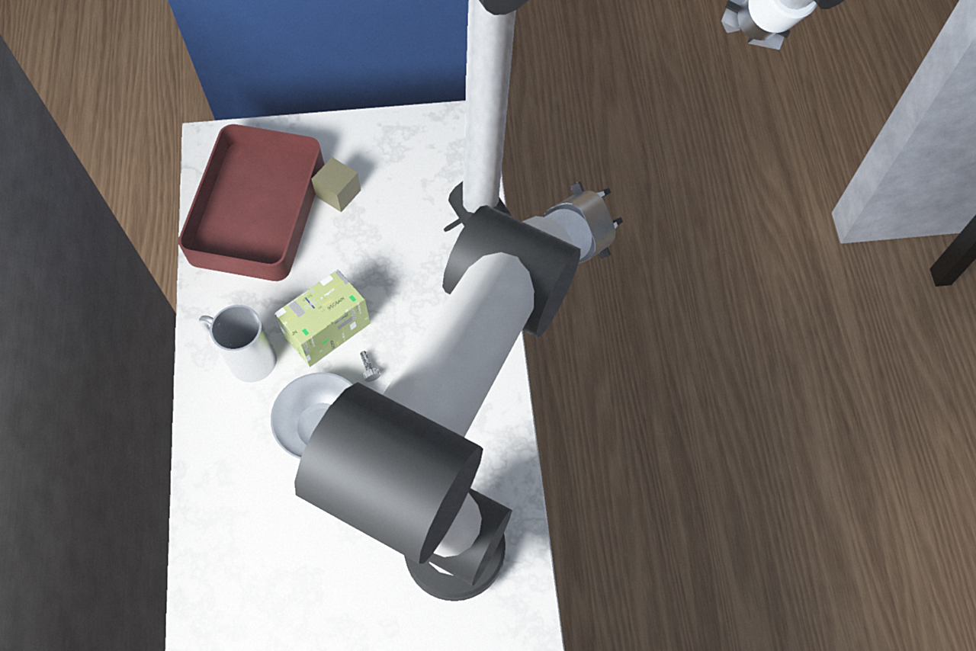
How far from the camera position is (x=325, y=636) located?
1295 mm

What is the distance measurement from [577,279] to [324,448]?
1775 mm

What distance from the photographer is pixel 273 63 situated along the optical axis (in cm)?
182.8

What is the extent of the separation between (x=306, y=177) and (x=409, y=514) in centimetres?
96.7

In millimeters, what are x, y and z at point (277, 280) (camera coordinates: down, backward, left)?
(-69, -1512, 319)

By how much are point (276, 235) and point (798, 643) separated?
1392 mm

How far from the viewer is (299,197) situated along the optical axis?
1.578 m

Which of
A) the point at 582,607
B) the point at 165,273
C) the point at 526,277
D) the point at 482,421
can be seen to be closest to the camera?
the point at 526,277

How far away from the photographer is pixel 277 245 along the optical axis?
5.051ft

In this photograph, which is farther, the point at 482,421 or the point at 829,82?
the point at 829,82

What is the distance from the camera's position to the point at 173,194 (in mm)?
2574

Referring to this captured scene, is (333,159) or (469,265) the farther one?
(333,159)

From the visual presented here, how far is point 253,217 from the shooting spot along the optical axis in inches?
61.45

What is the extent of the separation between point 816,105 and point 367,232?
1642mm

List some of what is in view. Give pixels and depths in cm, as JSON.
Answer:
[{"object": "tray", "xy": [252, 203], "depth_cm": 157.2}, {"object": "bolt", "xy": [370, 371], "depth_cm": 142.9}]

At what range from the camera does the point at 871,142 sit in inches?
104.62

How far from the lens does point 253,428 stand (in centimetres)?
141.6

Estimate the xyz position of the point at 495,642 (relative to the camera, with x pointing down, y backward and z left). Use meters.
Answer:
(0.411, -1.293, -0.009)
